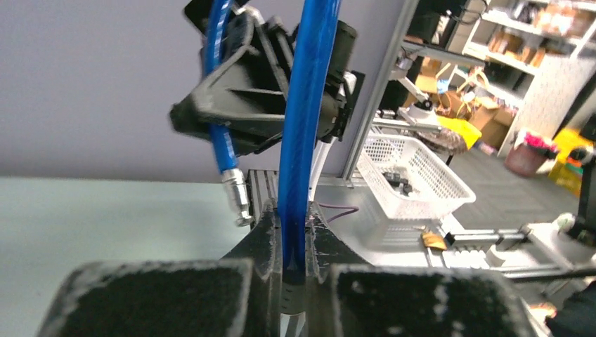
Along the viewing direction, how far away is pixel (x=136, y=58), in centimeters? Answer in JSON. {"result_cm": 64}
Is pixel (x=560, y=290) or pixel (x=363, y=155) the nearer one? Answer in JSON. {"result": "pixel (x=363, y=155)"}
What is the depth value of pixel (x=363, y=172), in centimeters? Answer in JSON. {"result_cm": 95}
